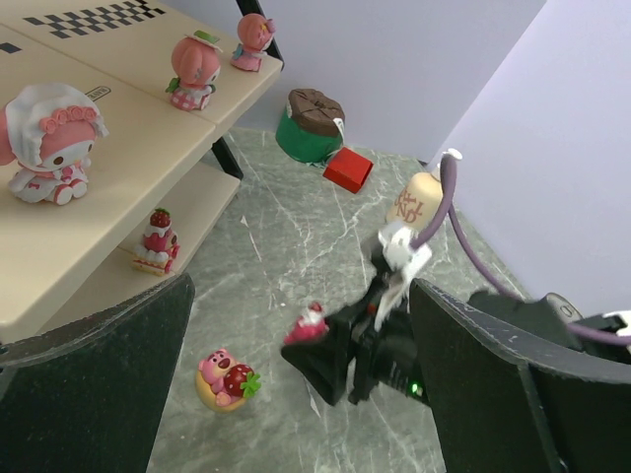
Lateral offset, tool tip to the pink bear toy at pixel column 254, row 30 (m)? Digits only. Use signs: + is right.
-0.063

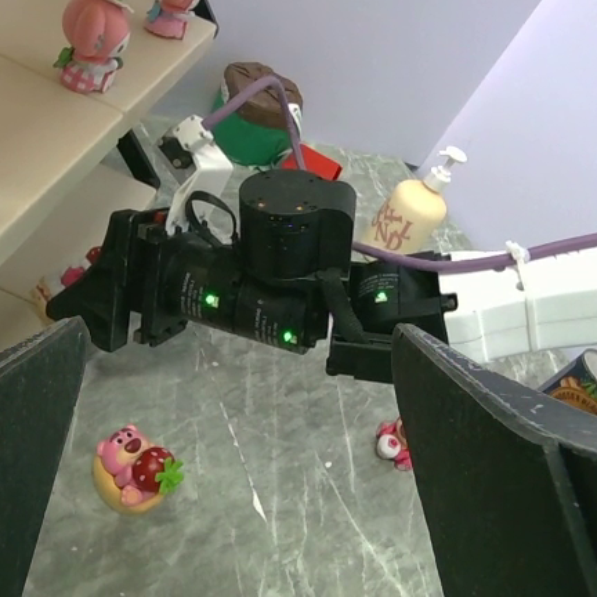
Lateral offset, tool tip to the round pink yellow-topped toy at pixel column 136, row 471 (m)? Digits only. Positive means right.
-0.081

